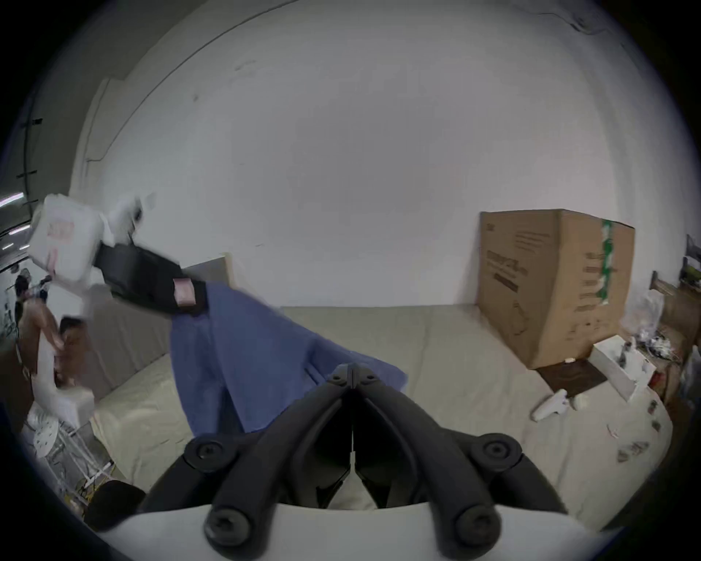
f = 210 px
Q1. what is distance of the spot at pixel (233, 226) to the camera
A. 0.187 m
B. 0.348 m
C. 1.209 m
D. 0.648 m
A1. C. 1.209 m

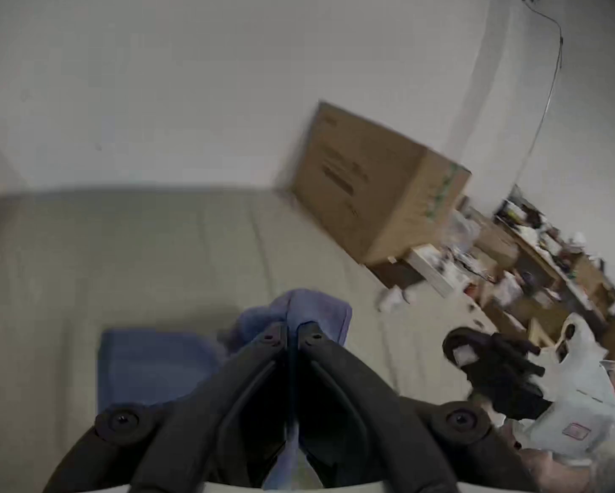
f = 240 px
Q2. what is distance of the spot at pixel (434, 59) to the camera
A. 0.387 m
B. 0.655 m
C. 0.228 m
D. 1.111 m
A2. D. 1.111 m

